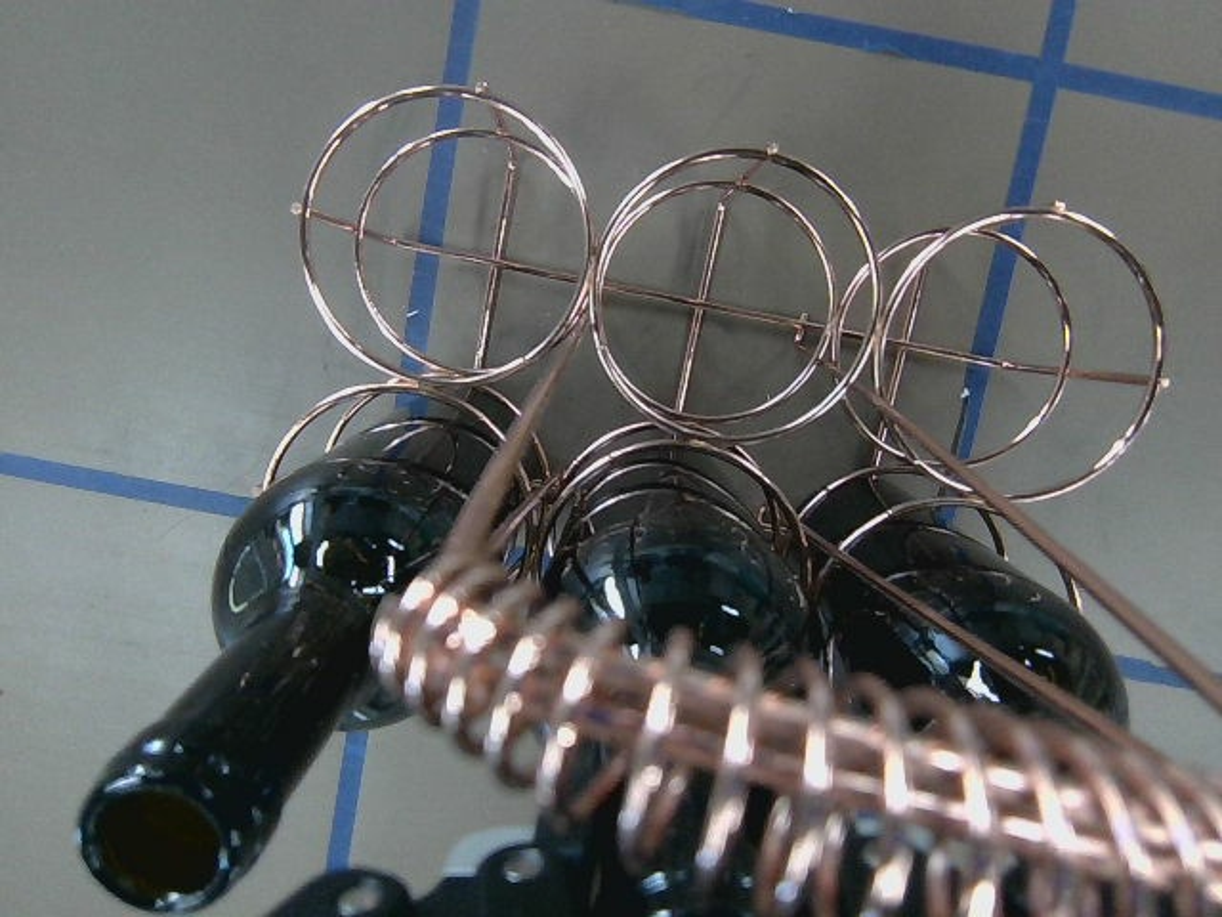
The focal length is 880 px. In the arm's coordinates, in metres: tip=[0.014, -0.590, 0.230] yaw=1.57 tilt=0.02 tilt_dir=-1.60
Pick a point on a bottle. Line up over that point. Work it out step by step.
Bottle: pixel (180, 812)
Spot straight below the gripper: (654, 544)
Offset right in the image ≈ -0.078 m
Offset up in the image ≈ 0.008 m (as if seen from straight overhead; perspective puts the point's pixel below the landing spot)
Image right, in the arm's axes = (cos(yaw), sin(yaw)) = (cos(1.57), sin(1.57)) = (0.001, 1.000)
Image up, in the arm's axes = (-sin(yaw), cos(yaw)) = (-1.000, 0.001)
Move = offset right × image right + offset up × image up = -0.078 × (0.001, 1.000) + 0.008 × (-1.000, 0.001) = (-0.008, -0.078) m
Target = tip + move = (0.014, -0.590) + (-0.008, -0.078) = (0.006, -0.668) m
Length of the move = √((-0.008)² + (-0.078)²) = 0.078 m
Lined up before the move (within 0.02 m)? 0.078 ≥ 0.02, so no
